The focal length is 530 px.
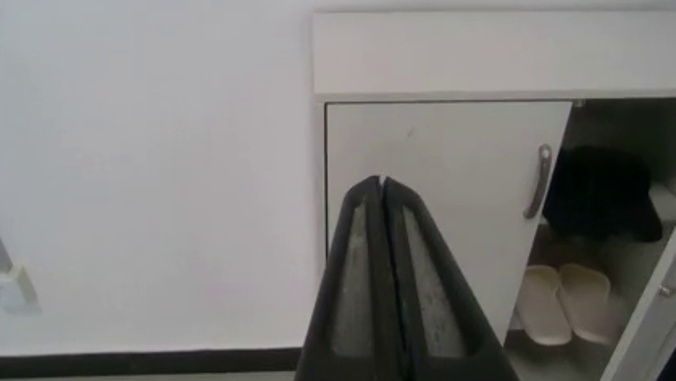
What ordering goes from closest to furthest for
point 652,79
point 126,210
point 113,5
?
1. point 652,79
2. point 113,5
3. point 126,210

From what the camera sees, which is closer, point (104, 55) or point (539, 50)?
point (539, 50)

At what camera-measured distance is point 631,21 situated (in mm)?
765

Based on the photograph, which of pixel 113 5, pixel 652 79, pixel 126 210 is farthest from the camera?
pixel 126 210

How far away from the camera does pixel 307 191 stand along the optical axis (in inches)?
37.94

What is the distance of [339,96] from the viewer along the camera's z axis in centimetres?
53.5

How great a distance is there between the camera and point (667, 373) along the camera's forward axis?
40.68 inches

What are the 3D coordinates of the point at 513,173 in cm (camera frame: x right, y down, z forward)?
(20.4, -1.9, 61.0)

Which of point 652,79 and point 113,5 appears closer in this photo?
point 652,79

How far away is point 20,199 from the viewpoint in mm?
960

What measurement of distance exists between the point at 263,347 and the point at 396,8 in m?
0.800

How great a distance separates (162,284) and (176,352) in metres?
0.207

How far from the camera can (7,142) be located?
0.899 m

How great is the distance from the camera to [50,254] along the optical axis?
103.3 cm

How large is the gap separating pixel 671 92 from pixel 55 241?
3.379 ft

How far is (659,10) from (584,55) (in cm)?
30.1

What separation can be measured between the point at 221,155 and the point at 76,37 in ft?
0.932

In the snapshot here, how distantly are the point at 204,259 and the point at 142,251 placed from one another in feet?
0.392

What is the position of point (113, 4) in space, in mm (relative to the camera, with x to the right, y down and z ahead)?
(-328, -272, 787)

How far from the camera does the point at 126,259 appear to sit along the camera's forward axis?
105.0 centimetres

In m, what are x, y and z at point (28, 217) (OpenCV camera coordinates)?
(-0.578, 0.050, 0.983)

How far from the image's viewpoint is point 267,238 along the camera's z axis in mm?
1037

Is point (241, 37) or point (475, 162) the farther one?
point (241, 37)
